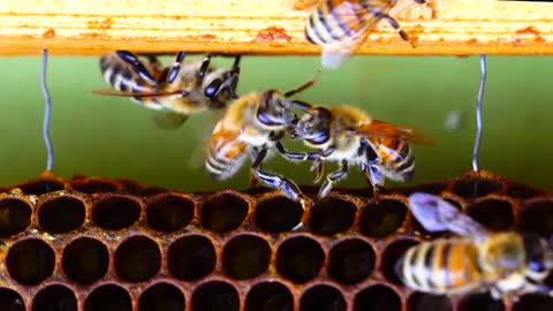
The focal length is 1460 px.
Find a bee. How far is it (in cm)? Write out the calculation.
Location: (354, 145)
Endpoints: (292, 133), (414, 157)
Apparent span = √((414 − 292)² + (157 − 133)²) = 124 px
Real span ≈ 1.2 cm
Depth = focal length × real span ÷ apparent span = 1460 × 1.2 ÷ 124 = 14.1 cm
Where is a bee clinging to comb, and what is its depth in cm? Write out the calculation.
Location: (169, 84)
Endpoints: (103, 75), (235, 92)
Apparent span = √((235 − 103)² + (92 − 75)²) = 133 px
Real span ≈ 1.4 cm
Depth = focal length × real span ÷ apparent span = 1460 × 1.4 ÷ 133 = 15.4 cm
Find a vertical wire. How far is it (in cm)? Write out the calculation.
Location: (46, 112)
Endpoints: (43, 48), (50, 169)
Apparent span = √((50 − 43)² + (169 − 48)²) = 121 px
Real span ≈ 1.2 cm
Depth = focal length × real span ÷ apparent span = 1460 × 1.2 ÷ 121 = 14.5 cm
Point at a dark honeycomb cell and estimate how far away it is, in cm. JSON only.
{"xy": [115, 212], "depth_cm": 14.3}
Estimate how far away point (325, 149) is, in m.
0.14
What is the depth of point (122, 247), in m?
0.14
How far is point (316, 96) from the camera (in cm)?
17.2
